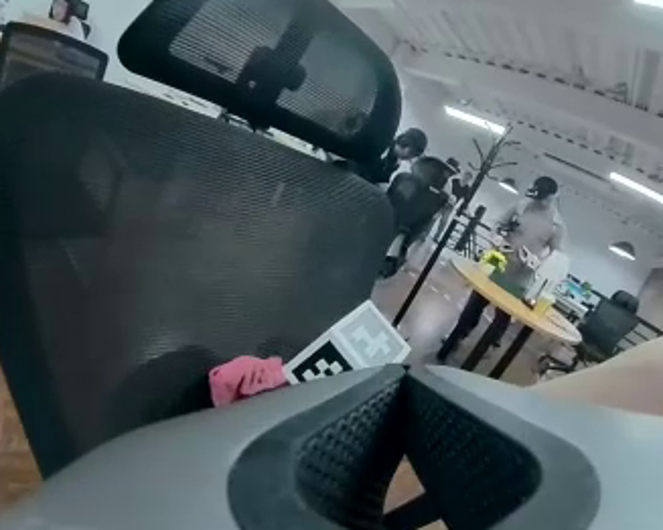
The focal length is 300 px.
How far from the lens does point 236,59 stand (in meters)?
0.28

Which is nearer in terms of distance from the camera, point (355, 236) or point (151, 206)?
point (151, 206)

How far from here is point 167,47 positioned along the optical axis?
0.23 meters

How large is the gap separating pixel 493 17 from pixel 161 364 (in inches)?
135.17

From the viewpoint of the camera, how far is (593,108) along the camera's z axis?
2.17 metres

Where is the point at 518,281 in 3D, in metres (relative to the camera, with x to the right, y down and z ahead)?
(1.087, 0.120, 1.597)

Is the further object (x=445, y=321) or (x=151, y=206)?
(x=445, y=321)

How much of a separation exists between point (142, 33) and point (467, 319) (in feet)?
8.08

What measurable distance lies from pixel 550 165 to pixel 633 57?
94.23 inches

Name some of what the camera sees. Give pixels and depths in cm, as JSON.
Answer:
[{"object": "cloth", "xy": [244, 376], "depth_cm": 36.4}]

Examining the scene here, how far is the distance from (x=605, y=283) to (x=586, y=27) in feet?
12.12

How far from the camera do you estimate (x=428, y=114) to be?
162.88 inches

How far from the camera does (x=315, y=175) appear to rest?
410 millimetres

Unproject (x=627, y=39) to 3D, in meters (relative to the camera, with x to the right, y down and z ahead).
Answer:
(1.867, -1.448, 1.075)

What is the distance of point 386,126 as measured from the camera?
1.314 feet

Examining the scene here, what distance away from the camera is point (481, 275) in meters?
1.67

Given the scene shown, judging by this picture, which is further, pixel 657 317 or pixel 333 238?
pixel 657 317

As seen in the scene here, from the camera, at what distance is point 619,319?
2220 mm
